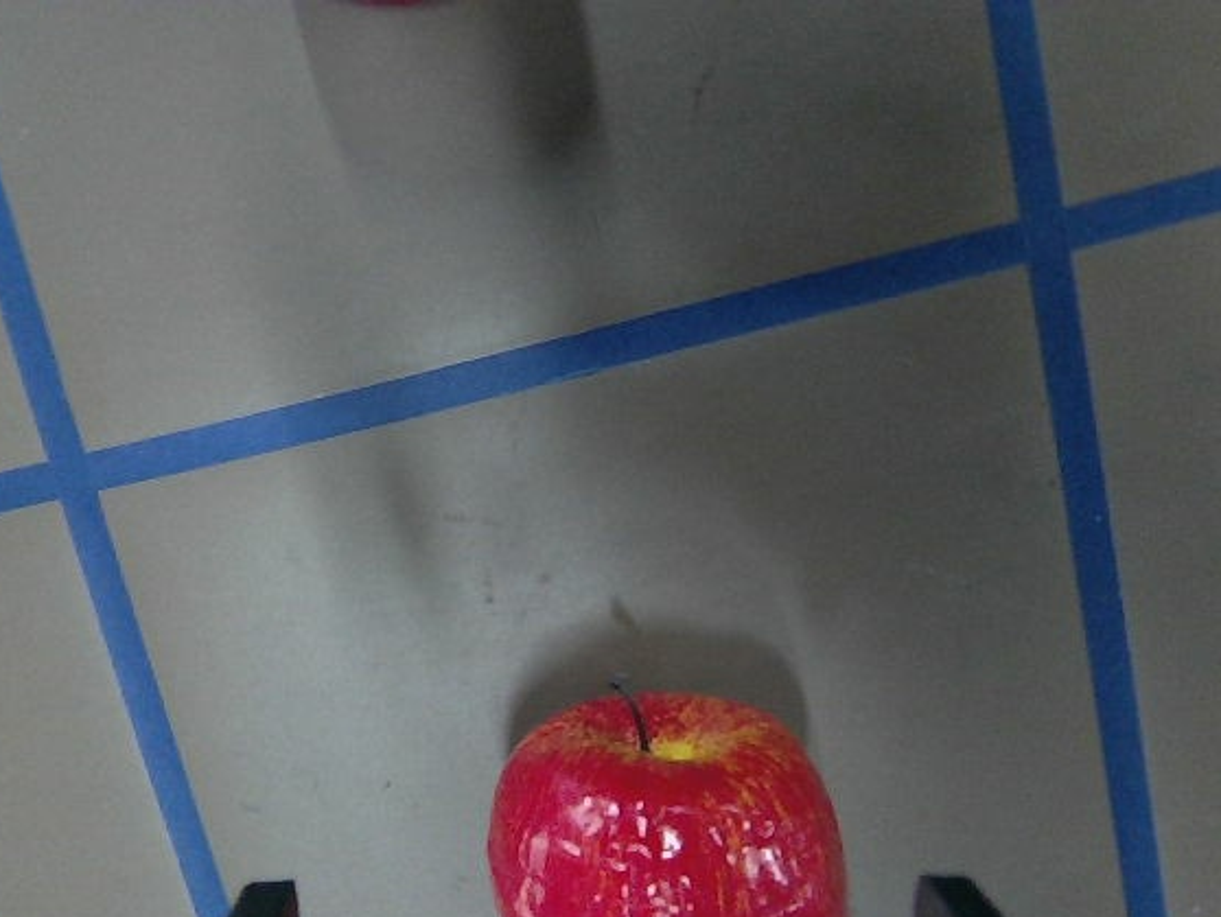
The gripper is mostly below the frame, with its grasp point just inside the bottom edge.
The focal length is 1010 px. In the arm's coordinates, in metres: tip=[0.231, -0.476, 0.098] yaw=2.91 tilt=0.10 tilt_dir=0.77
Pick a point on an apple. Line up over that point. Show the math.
Apple: at (666, 852)
Going straight down, the gripper lands at: (605, 755)
Error right in the image ≈ 0.011 m
Error up in the image ≈ -0.014 m
Image right, in the arm's axes = (cos(yaw), sin(yaw)) = (cos(2.91), sin(2.91)) = (-0.973, 0.230)
Image up, in the arm's axes = (-sin(yaw), cos(yaw)) = (-0.230, -0.973)
Move = error right × image right + error up × image up = 0.011 × (-0.973, 0.230) + (-0.014) × (-0.230, -0.973) = (-0.007, 0.016) m
Goal = tip + move = (0.231, -0.476) + (-0.007, 0.016) = (0.224, -0.460) m
Length of the move = √((-0.007)² + 0.016²) = 0.017 m
Lined up before moving (within 0.02 m)? 0.017 < 0.02, so yes
